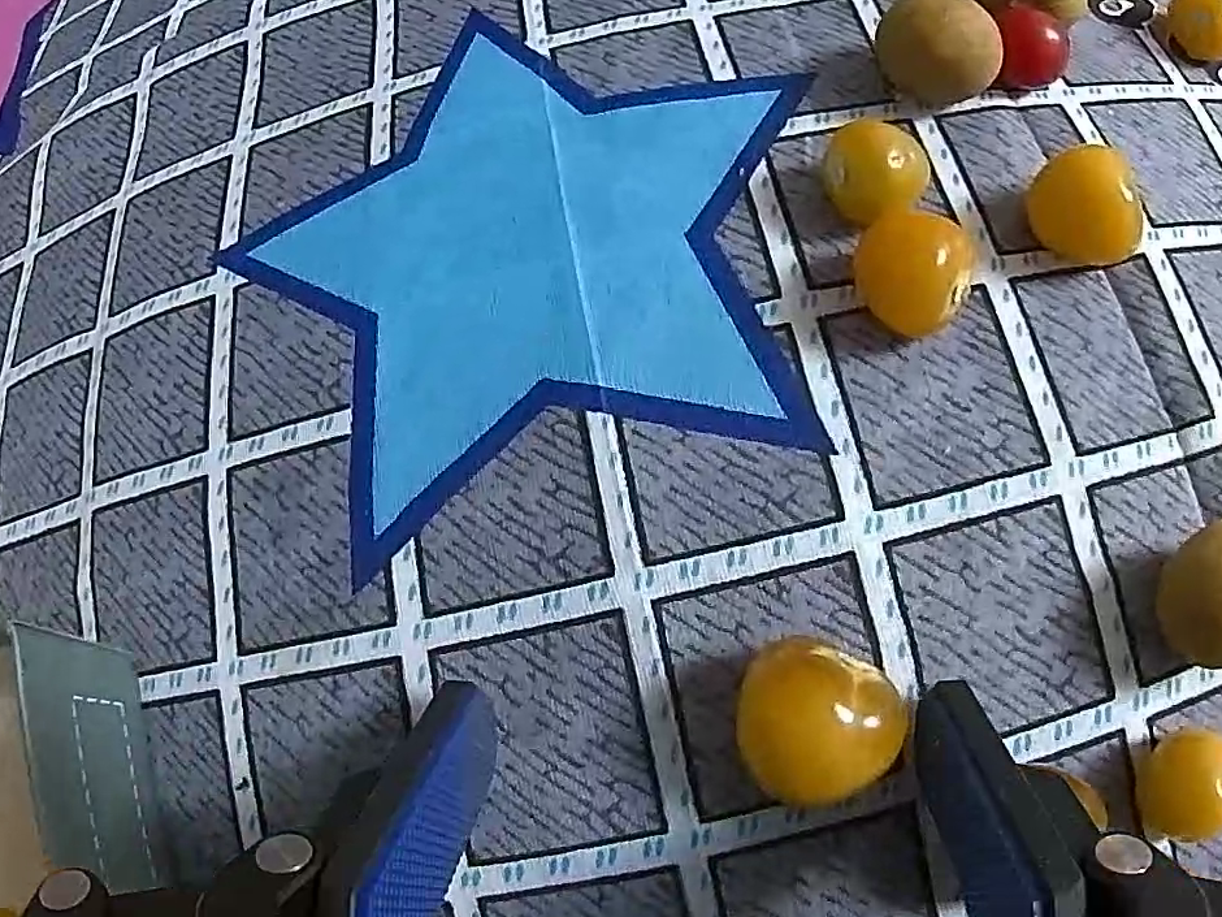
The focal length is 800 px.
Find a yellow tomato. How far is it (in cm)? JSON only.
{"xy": [815, 736], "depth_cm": 10.5}
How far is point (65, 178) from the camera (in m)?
0.166
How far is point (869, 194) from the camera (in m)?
0.136
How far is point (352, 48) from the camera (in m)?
0.170
